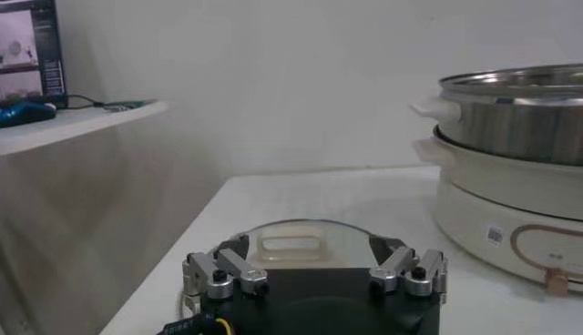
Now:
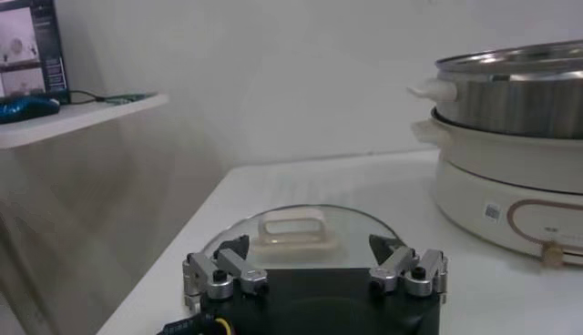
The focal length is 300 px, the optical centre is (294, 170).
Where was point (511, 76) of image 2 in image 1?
[515, 100]
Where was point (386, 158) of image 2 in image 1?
[386, 173]
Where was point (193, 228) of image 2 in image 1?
[188, 241]
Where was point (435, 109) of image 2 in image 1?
[438, 128]
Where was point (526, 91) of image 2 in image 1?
[530, 115]
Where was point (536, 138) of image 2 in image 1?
[541, 163]
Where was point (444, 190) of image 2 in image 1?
[445, 210]
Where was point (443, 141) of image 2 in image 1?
[445, 161]
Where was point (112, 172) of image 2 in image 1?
[107, 178]
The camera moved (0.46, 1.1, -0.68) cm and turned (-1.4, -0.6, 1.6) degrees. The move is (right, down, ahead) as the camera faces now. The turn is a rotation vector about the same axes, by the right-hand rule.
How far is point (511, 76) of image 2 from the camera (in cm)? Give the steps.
Match in image 1: (515, 100)
Lens distortion: small
Without the rotation = (515, 100) rotated by (1.4, 0.6, -1.6) degrees = (519, 85)
Shift in y = 85 − 76 = 9 px, too small to triangulate
Depth by eye ≈ 29.4 cm
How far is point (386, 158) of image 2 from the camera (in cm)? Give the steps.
Match in image 1: (386, 173)
Lens distortion: small
Without the rotation = (386, 173) rotated by (1.4, 0.6, -1.6) degrees = (389, 163)
Shift in y = 163 − 158 = 5 px, too small to triangulate
Depth by eye ≈ 70.2 cm
